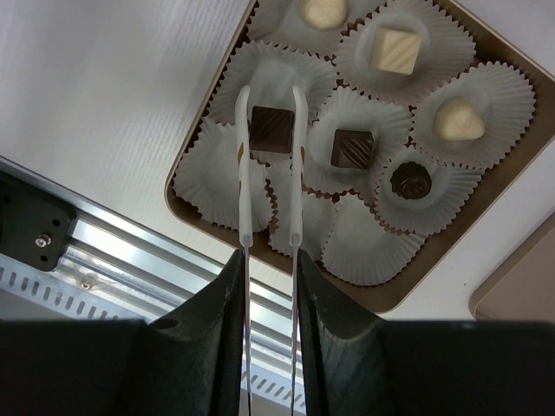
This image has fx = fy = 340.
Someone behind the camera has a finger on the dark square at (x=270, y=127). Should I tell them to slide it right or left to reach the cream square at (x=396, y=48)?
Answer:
Right.
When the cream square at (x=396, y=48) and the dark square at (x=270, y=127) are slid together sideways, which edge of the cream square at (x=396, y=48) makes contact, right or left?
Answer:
Left.
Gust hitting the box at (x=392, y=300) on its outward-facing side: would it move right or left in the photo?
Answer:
Left.
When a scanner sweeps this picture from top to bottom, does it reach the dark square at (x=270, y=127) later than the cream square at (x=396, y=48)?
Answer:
Yes.
